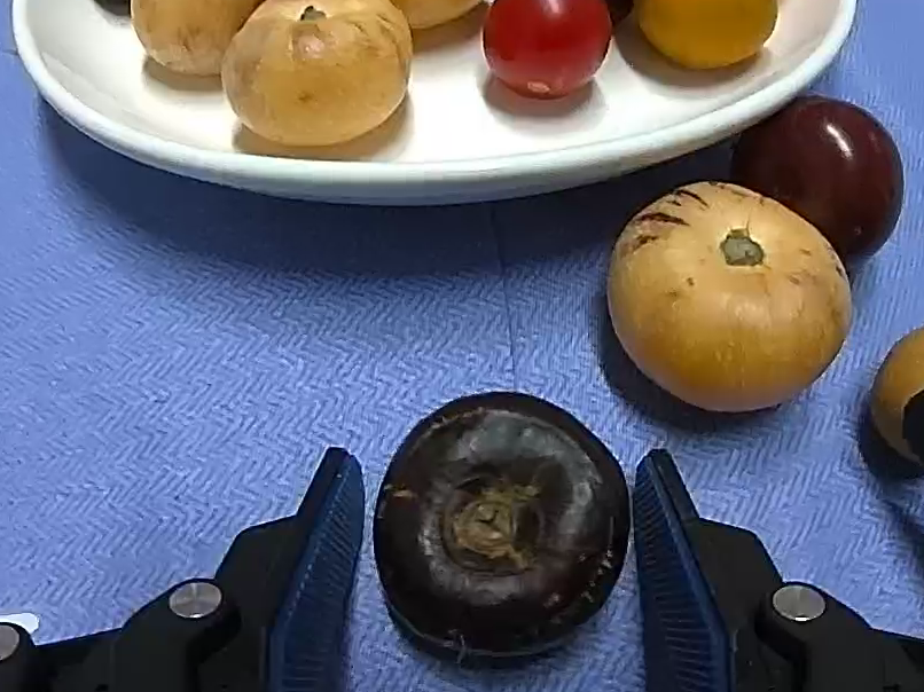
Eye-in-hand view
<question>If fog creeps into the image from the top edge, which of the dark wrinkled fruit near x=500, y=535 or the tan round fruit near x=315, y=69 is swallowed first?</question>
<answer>the tan round fruit</answer>
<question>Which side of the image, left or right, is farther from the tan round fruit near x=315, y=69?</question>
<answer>right</answer>
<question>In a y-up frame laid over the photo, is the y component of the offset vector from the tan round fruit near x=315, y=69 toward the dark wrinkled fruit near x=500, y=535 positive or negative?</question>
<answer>negative</answer>
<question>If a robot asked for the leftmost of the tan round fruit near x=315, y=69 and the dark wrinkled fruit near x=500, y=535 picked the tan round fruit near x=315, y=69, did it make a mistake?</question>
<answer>no</answer>
